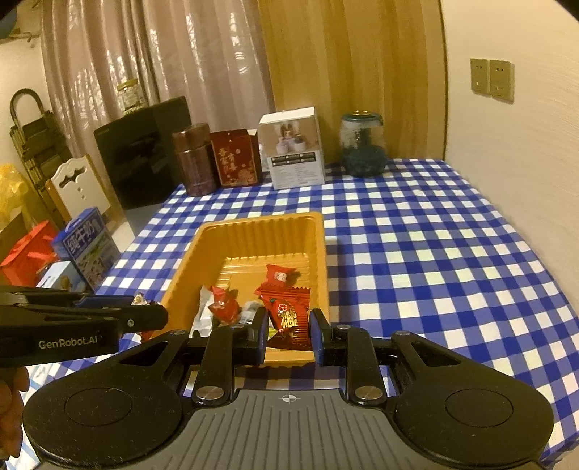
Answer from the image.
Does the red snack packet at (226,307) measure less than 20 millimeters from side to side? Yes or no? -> No.
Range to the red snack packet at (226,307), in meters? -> 0.329
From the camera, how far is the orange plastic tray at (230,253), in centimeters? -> 47.9
